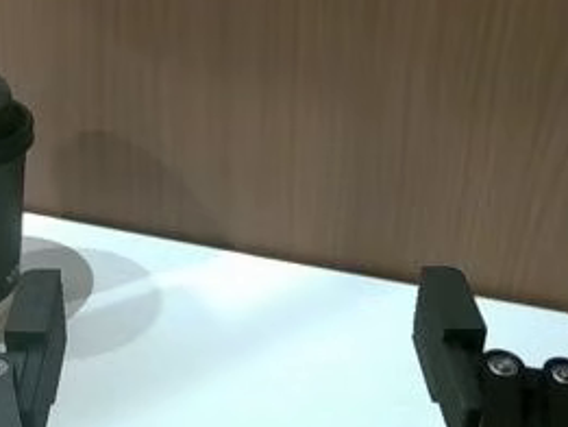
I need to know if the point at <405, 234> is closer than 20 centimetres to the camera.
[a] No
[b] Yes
[a] No
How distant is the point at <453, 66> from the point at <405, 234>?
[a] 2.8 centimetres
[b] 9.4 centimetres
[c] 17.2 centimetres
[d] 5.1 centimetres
[b] 9.4 centimetres
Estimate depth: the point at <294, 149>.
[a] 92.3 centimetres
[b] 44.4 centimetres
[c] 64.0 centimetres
[b] 44.4 centimetres
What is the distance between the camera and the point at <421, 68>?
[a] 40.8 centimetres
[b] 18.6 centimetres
[a] 40.8 centimetres
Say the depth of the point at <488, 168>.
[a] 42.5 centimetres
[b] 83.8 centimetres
[a] 42.5 centimetres
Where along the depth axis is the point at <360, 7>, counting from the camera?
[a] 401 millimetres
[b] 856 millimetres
[a] 401 millimetres
